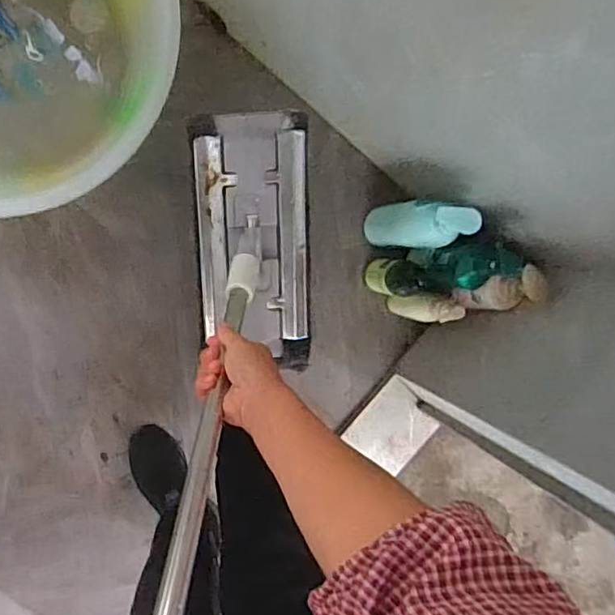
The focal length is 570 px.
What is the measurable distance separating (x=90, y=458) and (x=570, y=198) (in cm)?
83.6

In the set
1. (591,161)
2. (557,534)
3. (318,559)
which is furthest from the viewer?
(557,534)

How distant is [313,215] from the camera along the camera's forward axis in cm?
106.4

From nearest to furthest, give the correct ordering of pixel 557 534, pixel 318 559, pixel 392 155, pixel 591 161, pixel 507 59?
pixel 318 559
pixel 507 59
pixel 591 161
pixel 392 155
pixel 557 534

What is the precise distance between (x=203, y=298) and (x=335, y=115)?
1.347 ft

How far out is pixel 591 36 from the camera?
1.709ft

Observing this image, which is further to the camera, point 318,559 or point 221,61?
point 221,61

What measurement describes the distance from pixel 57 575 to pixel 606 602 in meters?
1.109

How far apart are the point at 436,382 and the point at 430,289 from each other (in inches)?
6.68

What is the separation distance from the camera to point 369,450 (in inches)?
44.11

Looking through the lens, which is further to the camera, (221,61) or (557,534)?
(557,534)

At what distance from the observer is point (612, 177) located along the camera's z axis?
677mm

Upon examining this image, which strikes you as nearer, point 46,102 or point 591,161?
point 591,161

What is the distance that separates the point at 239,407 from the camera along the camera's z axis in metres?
0.532

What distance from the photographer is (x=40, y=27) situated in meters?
0.838

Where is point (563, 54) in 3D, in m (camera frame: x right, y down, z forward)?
(0.210, -0.221, 0.561)

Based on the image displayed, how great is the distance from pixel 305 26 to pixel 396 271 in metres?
0.398

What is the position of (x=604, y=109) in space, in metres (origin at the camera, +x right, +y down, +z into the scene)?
(0.253, -0.178, 0.587)

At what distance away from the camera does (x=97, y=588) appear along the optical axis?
993 mm

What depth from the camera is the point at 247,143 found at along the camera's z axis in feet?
2.425

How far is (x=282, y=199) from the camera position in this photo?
775 mm

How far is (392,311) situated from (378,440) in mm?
243

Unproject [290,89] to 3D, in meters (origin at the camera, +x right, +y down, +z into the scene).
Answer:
(-0.042, -0.372, 0.985)
